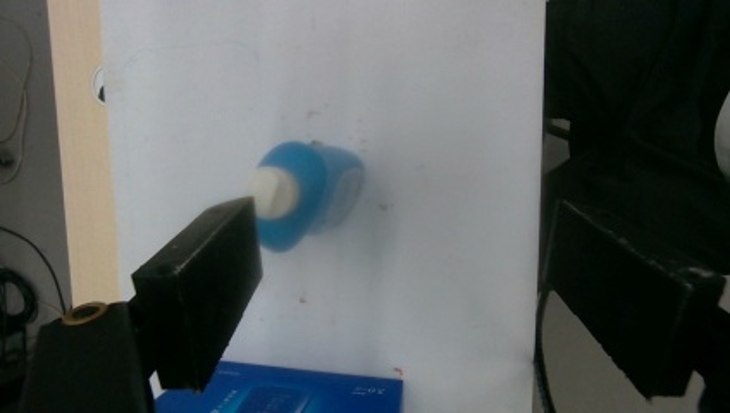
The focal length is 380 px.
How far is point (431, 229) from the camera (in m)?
0.405
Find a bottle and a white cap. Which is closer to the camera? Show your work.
Bottle: pixel (305, 184), depth ≈ 24.4 cm
White cap: pixel (272, 184), depth ≈ 22.0 cm
Compare the depths: 22.0 < 24.4
Closer: white cap
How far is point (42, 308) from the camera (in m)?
1.316
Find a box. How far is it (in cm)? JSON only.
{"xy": [250, 388], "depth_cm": 40.1}
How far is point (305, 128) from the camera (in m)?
0.417
